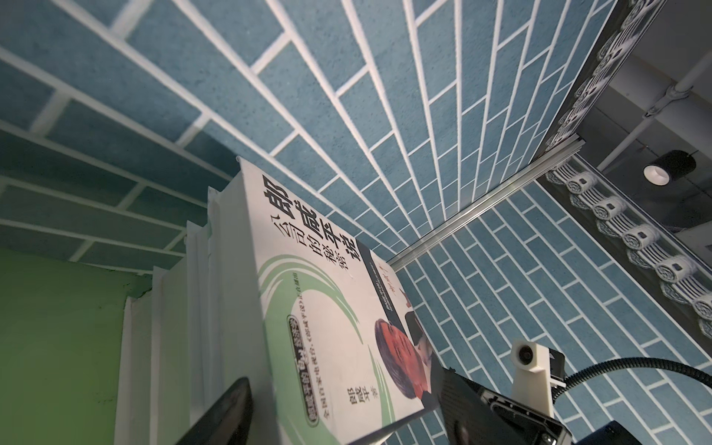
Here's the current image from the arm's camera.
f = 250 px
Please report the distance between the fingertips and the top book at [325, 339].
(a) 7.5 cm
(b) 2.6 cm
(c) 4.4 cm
c
